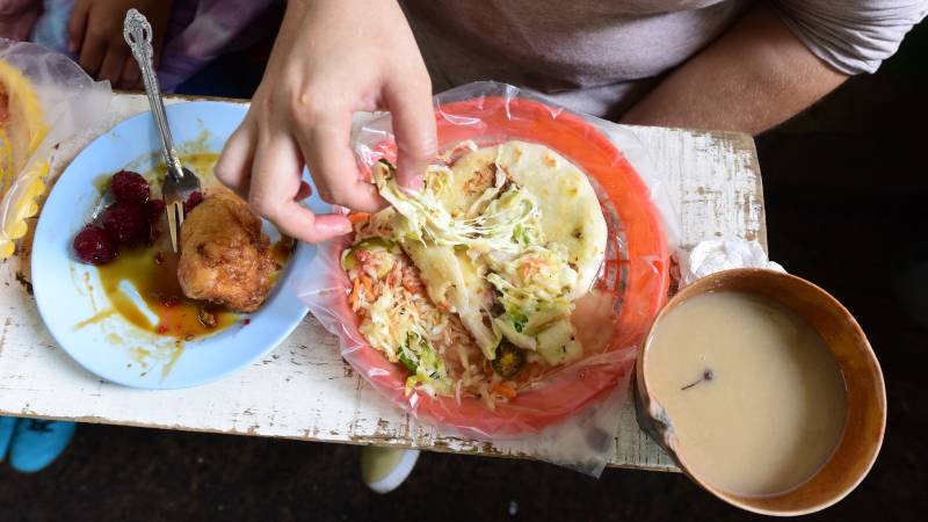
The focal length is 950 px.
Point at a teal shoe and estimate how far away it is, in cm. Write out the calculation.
Location: (38, 443)
Endpoints: (9, 462), (73, 422)
Apparent span = √((73 - 9)² + (462 - 422)²) = 75 px
True span ≈ 8.4 cm
Depth = focal length × true span / apparent span = 950 × 8.4 / 75 = 106.4 cm
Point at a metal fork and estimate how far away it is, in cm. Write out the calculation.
Location: (174, 167)
Endpoints: (132, 9), (176, 251)
Apparent span = √((176 - 132)² + (251 - 9)²) = 246 px
True span ≈ 19.0 cm
Depth = focal length × true span / apparent span = 950 × 19.0 / 246 = 73.4 cm
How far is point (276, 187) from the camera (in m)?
0.585
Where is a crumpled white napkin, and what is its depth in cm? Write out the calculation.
Location: (722, 259)
Endpoints: (680, 263), (766, 253)
Apparent span = √((766 - 680)² + (263 - 253)²) = 87 px
True span ≈ 6.3 cm
Depth = focal length × true span / apparent span = 950 × 6.3 / 87 = 68.8 cm
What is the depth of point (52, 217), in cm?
72.1
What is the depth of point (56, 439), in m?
1.064
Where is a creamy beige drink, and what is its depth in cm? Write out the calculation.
Location: (746, 391)
Endpoints: (679, 305), (811, 475)
Apparent span = √((811 - 679)² + (475 - 305)²) = 215 px
True span ≈ 13.8 cm
Depth = focal length × true span / apparent span = 950 × 13.8 / 215 = 61.0 cm
